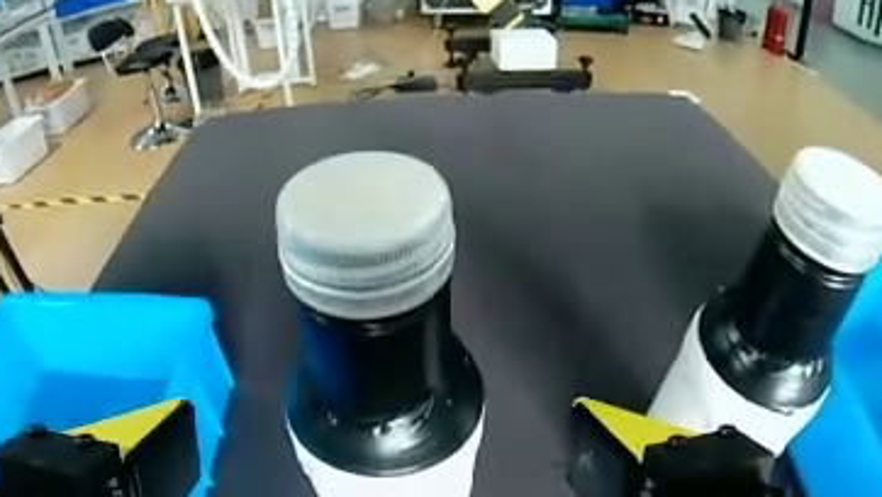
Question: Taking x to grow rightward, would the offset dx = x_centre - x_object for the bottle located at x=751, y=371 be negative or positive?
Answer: Negative.

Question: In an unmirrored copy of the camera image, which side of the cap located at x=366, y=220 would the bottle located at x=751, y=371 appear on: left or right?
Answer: Right.

